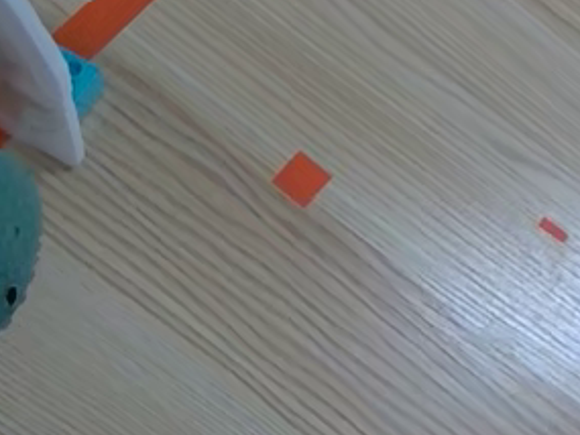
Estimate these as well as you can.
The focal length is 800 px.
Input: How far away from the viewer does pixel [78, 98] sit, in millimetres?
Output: 343 millimetres
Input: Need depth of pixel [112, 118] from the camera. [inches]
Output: 14.0 inches
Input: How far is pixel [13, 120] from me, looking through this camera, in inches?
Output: 13.0 inches
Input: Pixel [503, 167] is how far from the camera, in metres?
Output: 0.372 metres
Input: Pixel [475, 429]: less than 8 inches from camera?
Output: Nope
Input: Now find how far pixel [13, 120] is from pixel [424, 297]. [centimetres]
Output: 18.3 centimetres
